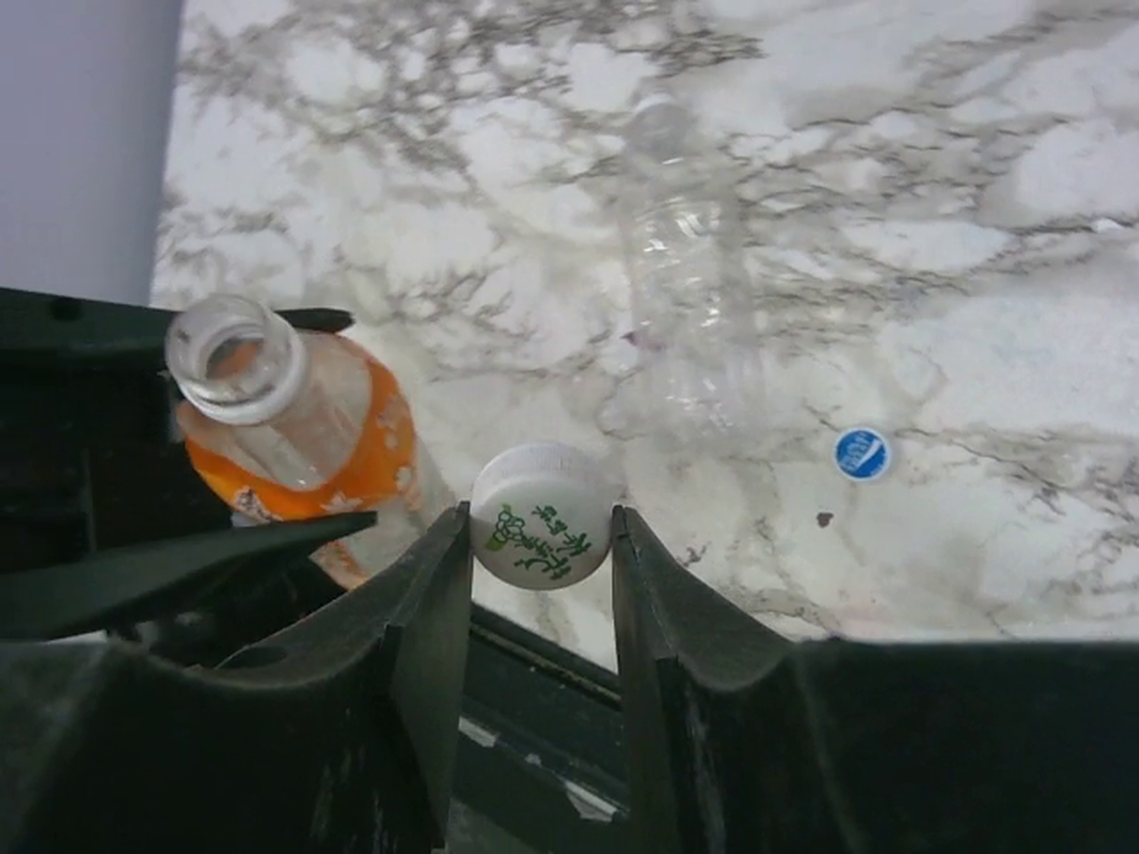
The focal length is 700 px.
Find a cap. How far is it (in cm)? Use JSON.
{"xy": [543, 497], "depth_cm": 13.5}
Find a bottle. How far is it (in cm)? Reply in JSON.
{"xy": [294, 422], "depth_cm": 18.9}
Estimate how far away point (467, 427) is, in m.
0.496
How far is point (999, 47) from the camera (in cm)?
32.9
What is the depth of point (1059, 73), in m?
0.318
